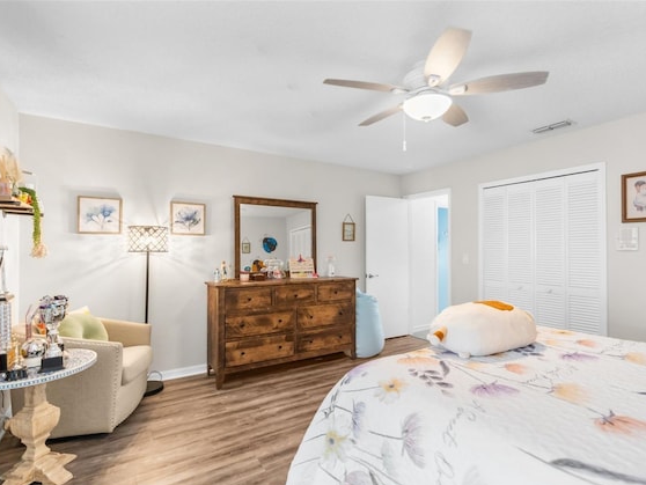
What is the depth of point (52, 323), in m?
1.96
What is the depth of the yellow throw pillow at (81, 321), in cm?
262.1
